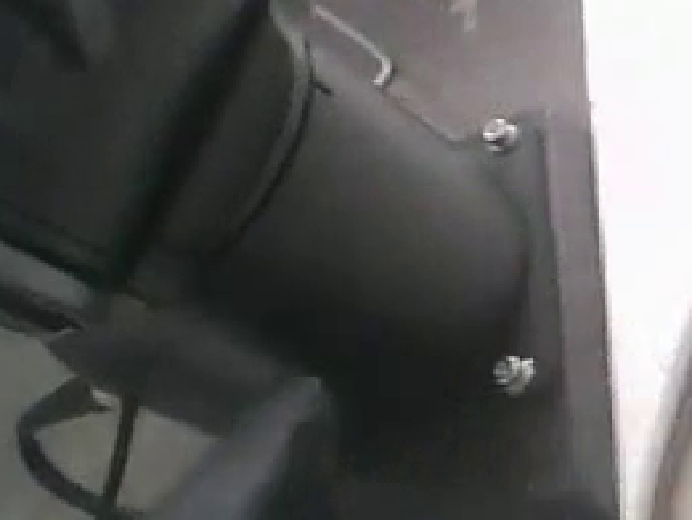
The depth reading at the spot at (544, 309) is 321mm.
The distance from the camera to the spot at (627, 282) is 308mm.
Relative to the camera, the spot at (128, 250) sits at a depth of 259mm.
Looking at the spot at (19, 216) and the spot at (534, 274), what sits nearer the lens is the spot at (19, 216).
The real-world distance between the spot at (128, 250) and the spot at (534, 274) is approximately 111mm.
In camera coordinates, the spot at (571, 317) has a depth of 317mm.
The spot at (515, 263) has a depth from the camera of 325mm.
